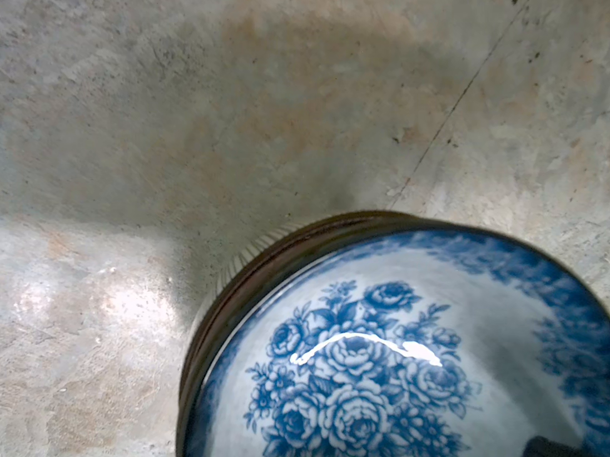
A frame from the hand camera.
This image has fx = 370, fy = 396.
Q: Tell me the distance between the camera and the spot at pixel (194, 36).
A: 13.5 cm
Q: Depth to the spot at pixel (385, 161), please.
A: 17.9 cm
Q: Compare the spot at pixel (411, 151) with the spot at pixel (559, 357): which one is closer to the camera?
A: the spot at pixel (559, 357)
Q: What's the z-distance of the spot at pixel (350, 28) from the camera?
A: 15.7 cm
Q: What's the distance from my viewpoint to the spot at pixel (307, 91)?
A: 15.6 cm
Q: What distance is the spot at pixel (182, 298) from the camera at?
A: 15.6 cm
